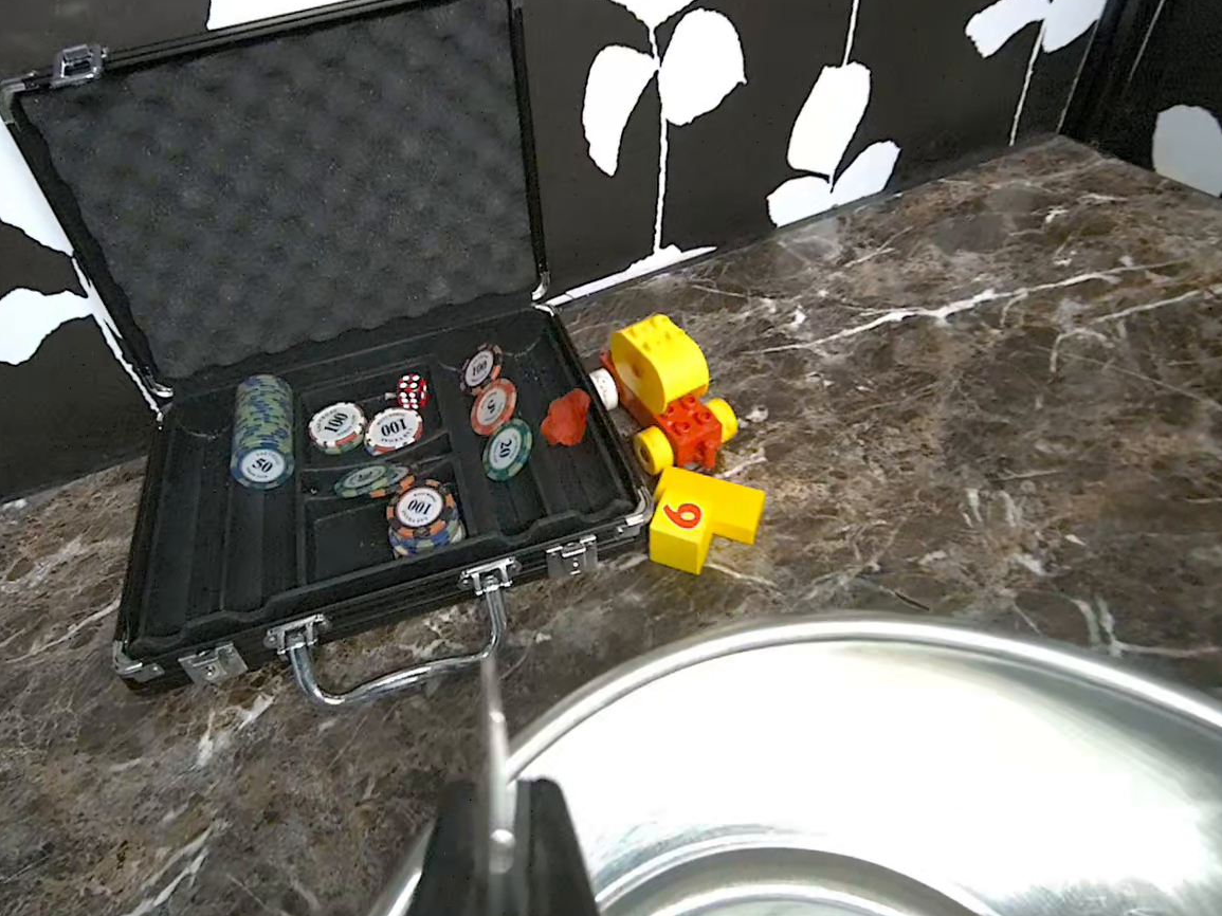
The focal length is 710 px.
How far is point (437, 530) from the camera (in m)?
0.41
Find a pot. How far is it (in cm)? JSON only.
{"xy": [934, 643], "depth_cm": 18.0}
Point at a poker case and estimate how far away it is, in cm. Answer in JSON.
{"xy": [213, 551], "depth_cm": 42.4}
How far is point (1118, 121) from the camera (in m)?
0.70
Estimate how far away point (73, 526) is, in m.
0.49
